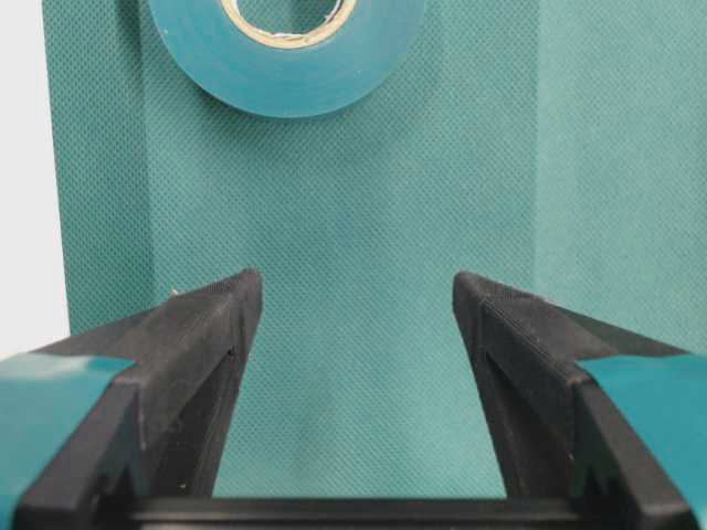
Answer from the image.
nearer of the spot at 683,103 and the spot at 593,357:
the spot at 593,357
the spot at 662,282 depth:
20.4 cm
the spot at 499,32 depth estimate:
19.6 cm
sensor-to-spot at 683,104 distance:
19.9 cm
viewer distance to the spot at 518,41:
19.6 cm
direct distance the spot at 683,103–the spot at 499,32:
5.7 cm
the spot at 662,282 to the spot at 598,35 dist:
7.3 cm
